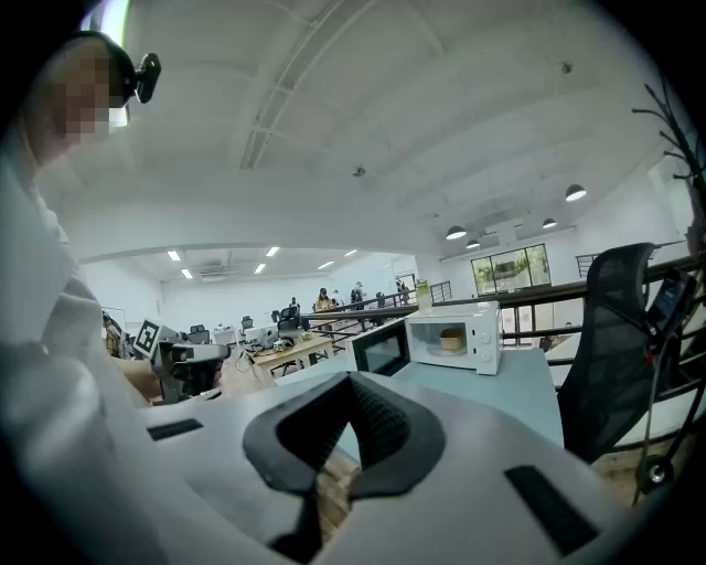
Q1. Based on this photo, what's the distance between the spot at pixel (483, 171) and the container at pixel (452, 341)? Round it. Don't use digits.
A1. four hundred sixty-five centimetres

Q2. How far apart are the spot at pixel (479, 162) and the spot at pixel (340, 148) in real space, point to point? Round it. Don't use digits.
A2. three hundred thirteen centimetres

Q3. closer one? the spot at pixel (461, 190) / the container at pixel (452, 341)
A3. the container at pixel (452, 341)

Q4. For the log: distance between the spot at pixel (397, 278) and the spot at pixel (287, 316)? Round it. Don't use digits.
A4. four hundred twenty-three centimetres

